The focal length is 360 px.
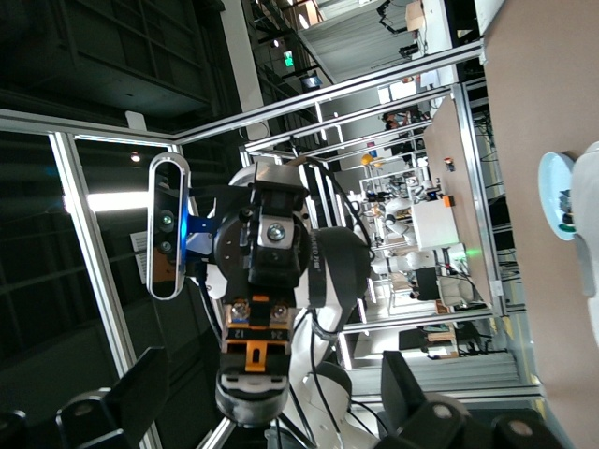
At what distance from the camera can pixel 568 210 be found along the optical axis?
2.306ft

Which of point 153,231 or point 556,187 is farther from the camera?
point 556,187

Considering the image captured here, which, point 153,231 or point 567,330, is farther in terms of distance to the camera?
point 567,330

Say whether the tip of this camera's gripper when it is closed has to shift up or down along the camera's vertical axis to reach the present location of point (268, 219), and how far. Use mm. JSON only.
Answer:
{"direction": "up", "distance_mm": 65}

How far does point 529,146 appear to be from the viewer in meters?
0.870

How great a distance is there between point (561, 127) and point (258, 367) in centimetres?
74.5

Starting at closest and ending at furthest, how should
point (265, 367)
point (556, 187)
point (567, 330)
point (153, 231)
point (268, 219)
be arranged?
1. point (265, 367)
2. point (268, 219)
3. point (153, 231)
4. point (556, 187)
5. point (567, 330)

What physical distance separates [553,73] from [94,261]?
3.678ft

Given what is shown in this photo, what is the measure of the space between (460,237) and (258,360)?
8.442ft

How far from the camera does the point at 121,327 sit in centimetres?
98.9

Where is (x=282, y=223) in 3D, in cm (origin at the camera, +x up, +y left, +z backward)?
(0.2, 1.4, -26.4)

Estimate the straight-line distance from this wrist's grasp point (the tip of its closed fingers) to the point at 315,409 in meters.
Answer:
0.541

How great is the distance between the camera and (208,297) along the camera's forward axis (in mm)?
341

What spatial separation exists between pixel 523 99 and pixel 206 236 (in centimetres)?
85.8

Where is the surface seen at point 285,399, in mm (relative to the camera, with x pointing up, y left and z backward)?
(-122, 11, -252)

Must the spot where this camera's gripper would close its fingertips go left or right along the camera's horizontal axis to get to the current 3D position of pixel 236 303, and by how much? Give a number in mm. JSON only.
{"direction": "left", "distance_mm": 34}

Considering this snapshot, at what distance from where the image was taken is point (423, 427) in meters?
0.096

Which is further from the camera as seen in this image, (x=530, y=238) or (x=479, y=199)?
(x=479, y=199)

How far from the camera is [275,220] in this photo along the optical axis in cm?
26.4

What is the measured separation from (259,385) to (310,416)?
0.457 metres

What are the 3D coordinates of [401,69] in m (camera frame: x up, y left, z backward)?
(0.507, -0.321, -1.167)

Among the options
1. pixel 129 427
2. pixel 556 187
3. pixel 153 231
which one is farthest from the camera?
pixel 556 187

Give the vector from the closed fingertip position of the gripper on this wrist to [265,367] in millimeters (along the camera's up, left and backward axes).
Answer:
(-36, 14, -80)

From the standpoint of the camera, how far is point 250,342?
0.243m

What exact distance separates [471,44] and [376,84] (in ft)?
0.988

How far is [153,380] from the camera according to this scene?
0.439 ft

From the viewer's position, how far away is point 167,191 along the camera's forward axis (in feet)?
0.966
